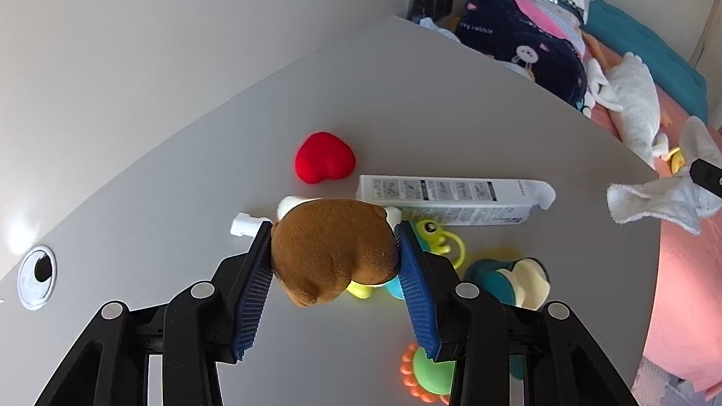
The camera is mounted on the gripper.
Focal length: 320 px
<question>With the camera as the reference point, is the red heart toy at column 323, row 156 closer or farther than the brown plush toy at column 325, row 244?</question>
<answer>farther</answer>
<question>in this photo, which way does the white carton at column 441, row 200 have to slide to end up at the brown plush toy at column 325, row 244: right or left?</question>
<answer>left</answer>
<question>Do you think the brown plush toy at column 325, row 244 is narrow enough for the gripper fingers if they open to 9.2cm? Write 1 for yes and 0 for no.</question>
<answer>1</answer>
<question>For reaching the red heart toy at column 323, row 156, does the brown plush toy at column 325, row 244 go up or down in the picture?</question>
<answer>up</answer>
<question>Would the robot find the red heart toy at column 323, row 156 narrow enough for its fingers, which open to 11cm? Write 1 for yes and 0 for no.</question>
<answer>1</answer>
